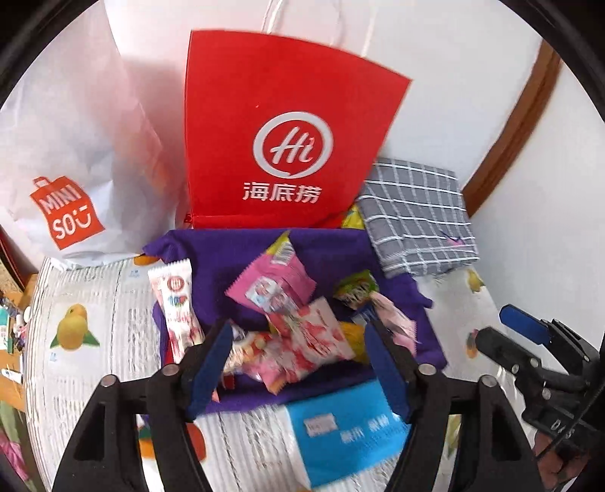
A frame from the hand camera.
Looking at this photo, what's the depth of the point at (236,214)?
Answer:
288 mm
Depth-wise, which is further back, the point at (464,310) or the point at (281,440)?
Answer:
The point at (464,310)
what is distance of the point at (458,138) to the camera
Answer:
382 mm
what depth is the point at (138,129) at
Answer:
171 mm
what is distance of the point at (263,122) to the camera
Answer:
192 mm
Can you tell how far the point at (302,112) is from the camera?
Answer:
190 mm
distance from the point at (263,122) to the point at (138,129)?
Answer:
137 mm
